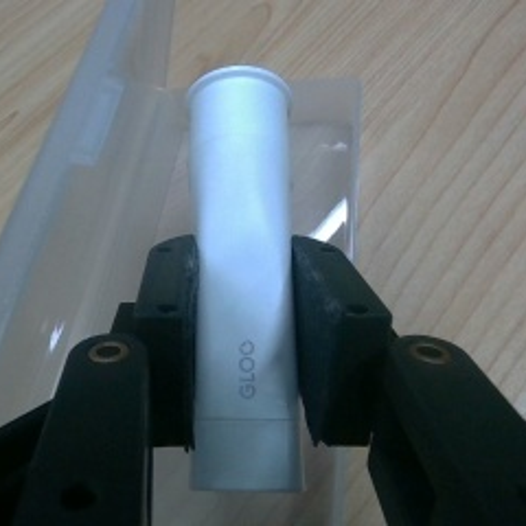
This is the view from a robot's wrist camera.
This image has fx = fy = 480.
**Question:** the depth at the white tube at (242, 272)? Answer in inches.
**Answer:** Depth: 3.5 in.

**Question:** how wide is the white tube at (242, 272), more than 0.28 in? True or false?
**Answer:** true

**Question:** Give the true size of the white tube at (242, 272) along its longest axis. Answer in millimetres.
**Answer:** I'd guess 81 mm.

